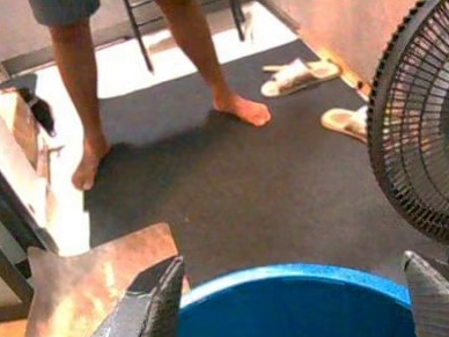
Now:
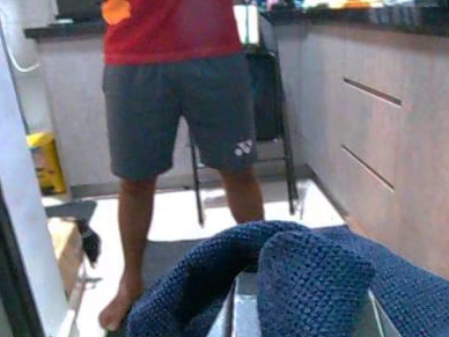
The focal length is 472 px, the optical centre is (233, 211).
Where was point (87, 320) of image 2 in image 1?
[61, 186]
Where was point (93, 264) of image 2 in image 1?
[50, 133]
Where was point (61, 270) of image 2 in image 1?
[18, 141]
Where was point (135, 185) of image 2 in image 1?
[66, 32]
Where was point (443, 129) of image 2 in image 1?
out of view
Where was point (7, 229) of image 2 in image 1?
out of view
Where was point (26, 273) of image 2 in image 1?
out of view
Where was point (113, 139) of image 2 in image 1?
out of view
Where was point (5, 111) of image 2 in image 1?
out of view
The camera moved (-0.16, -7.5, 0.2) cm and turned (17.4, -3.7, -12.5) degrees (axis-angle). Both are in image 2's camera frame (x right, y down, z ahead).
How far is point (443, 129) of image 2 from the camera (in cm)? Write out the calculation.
In image 1: out of view, so can't triangulate
Depth ~ 107.4 cm
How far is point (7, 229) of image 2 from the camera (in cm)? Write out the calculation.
In image 1: out of view, so can't triangulate
Depth ~ 95.3 cm
